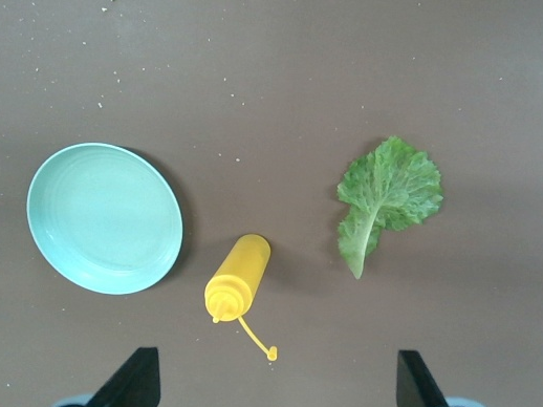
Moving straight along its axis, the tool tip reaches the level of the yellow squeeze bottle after 221 millimeters.
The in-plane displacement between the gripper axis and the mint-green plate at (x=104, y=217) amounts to 251 millimeters left and 10 millimeters up.
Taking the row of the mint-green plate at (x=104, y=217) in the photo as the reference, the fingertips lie below it.
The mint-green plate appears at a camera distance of 524 millimeters.
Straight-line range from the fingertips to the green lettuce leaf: 348 millimeters.
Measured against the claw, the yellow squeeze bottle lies left.
